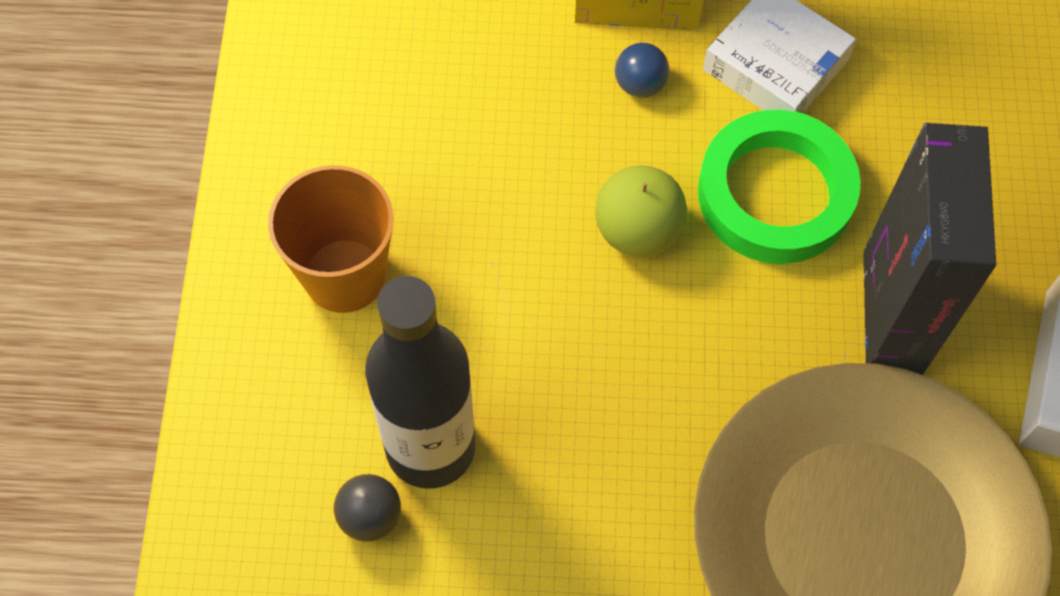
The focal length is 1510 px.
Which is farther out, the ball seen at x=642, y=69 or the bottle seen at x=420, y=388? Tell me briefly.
It would be the ball.
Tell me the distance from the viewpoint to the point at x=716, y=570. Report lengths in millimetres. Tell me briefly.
Roughly 939 mm.
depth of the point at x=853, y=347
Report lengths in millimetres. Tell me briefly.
Maybe 1024 mm.
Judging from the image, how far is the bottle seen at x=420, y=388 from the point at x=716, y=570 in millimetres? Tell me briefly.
It comes to 237 mm.
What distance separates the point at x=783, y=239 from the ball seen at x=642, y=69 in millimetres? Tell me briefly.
That's roughly 159 mm.
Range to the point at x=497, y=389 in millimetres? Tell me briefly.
Approximately 1010 mm.
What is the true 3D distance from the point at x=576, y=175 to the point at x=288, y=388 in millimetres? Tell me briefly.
About 254 mm.
